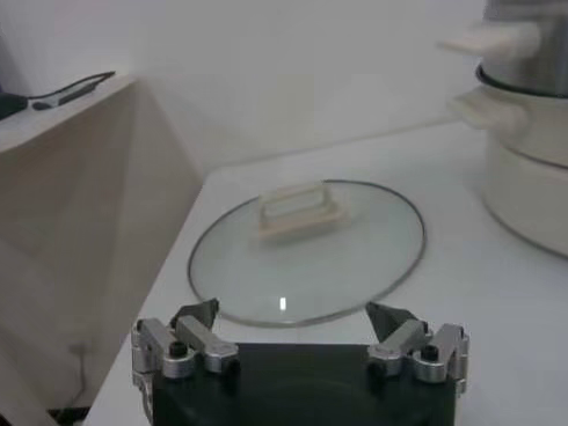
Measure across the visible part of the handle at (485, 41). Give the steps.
Real size: about 7.5 cm
Endpoints: (442, 41), (540, 41)
Size in pixels = 540 - 442 = 98 px
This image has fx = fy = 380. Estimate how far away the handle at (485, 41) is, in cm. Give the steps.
Depth = focal length * real size / size in pixels = 380 * 7.5 / 98 = 29.1 cm
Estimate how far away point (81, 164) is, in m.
0.752
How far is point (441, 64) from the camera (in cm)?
62.6
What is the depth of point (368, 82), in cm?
64.6
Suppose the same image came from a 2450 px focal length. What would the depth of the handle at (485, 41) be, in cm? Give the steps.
Depth = focal length * real size / size in pixels = 2450 * 7.5 / 98 = 187.5 cm
